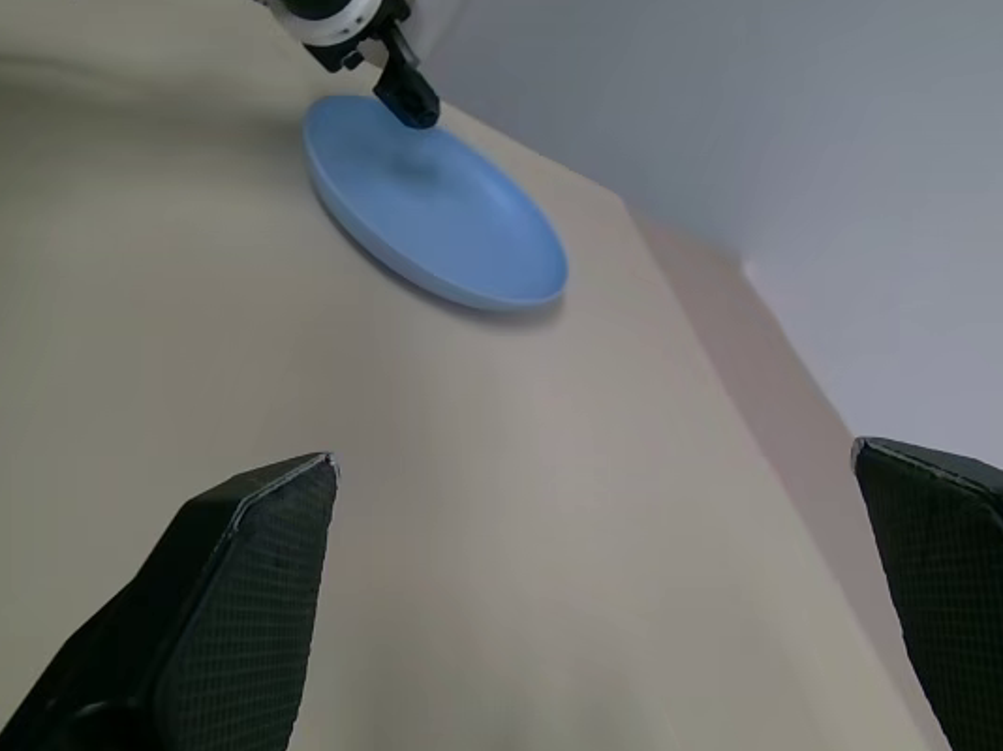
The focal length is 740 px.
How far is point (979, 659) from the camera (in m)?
0.074
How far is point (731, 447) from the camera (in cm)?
53.8
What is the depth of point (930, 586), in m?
0.083
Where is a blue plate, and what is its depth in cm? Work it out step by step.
Pixel: (419, 199)
Edges: (307, 120), (556, 298)
Apparent size = sqrt((556 - 307)**2 + (298 - 120)**2) = 306 px
Real size ~ 18.4 cm
Depth = focal length * real size / apparent size = 740 * 18.4 / 306 = 44.5 cm
